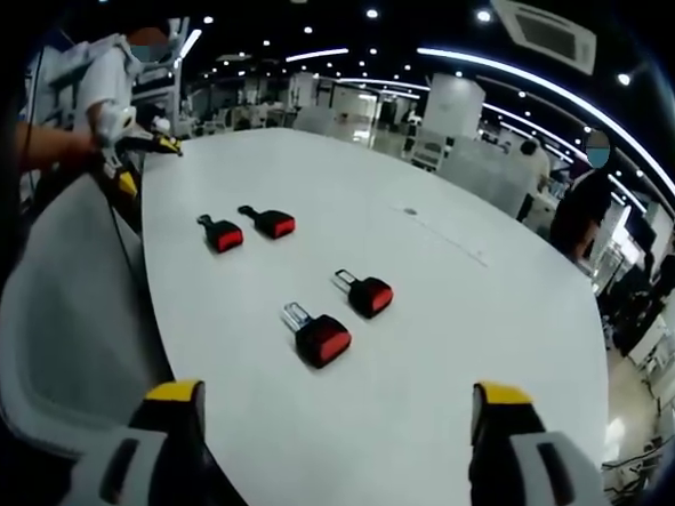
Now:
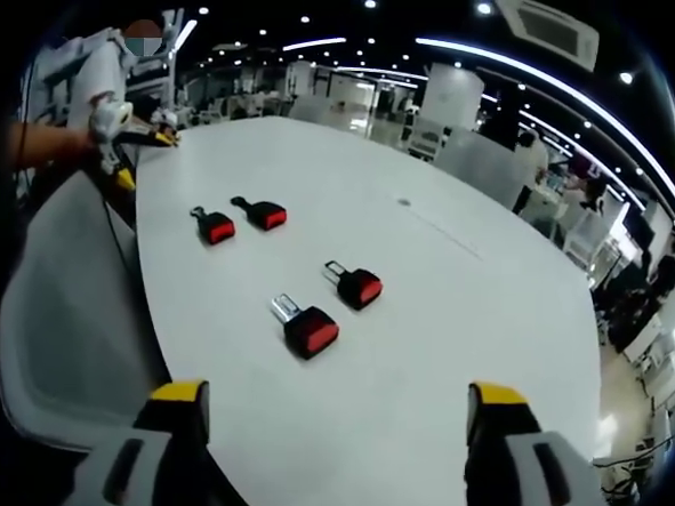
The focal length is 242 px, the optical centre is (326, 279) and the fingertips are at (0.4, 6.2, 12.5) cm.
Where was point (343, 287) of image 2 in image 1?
[353, 295]
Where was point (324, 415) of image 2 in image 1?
[337, 424]
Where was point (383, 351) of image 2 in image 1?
[395, 359]
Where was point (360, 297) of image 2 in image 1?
[371, 305]
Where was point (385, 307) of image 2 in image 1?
[396, 316]
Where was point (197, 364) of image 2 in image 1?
[204, 372]
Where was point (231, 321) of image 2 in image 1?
[240, 329]
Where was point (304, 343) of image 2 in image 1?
[317, 352]
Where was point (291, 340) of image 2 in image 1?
[303, 349]
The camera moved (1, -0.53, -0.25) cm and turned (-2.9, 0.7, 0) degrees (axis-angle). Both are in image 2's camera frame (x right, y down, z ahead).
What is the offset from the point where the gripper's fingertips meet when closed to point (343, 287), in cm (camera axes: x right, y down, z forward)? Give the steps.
Same point in image 1: (353, 295)
Lens distortion: small
With the camera's turn undone = (353, 295) rotated by (2.9, -0.7, 0) degrees = (350, 283)
Shift in x = 350 - 343 = 7 px, too small to triangulate
Depth by eye ≈ 32.3 cm
Right of the camera = (x - centre x) · depth / focal length = (343 - 326) · 32.3 / 242 = 2.3 cm
Down from the camera = (y - centre y) · depth / focal length = (287 - 279) · 32.3 / 242 = 1.1 cm
Offset = (right, down, depth) - fingertips = (2.3, 1.1, 32.3) - (0.4, 6.2, 12.5) = (1.9, -5.1, 19.8) cm
Between the fingers? no
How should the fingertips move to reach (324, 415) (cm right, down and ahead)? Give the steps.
Same point in image 1: (337, 424)
Lens distortion: too large to triangulate
Depth by eye ≈ 21.7 cm
Right of the camera ≈ -0.1 cm
Down from the camera ≈ 13.7 cm
Offset = (right, down, depth) - fingertips = (-0.1, 13.7, 21.7) - (0.4, 6.2, 12.5) = (-0.5, 7.5, 9.2) cm
Between the fingers? no
